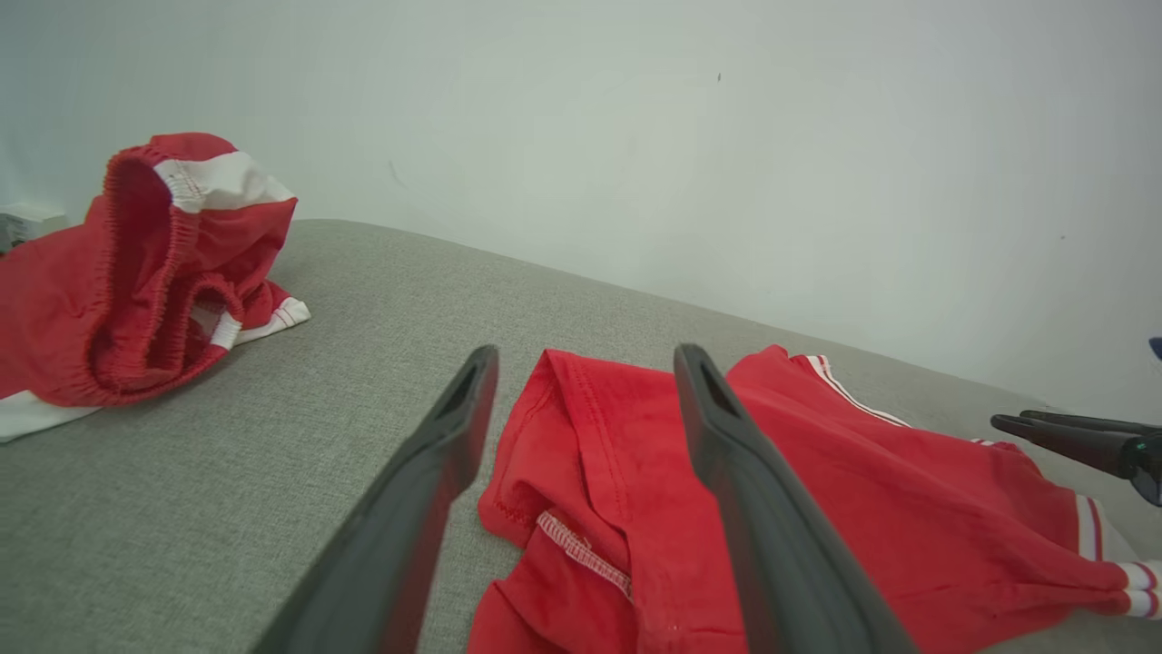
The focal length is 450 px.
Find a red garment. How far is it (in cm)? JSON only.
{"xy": [134, 293], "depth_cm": 20.1}
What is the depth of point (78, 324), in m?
0.186
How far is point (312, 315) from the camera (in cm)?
29.5
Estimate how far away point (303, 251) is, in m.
0.378
